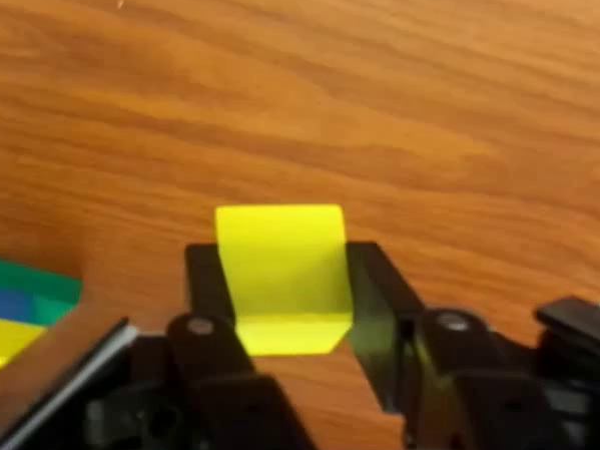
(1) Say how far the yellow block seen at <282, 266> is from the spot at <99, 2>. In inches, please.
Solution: approximately 7.0 inches
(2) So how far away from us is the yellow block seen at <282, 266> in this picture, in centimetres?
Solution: approximately 17.0 centimetres
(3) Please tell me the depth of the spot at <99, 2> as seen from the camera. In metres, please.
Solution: approximately 0.294 metres
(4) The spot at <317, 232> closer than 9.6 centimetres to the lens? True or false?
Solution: false
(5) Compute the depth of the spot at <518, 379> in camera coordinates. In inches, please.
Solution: approximately 4.4 inches
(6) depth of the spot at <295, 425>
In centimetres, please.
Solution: approximately 9.6 centimetres
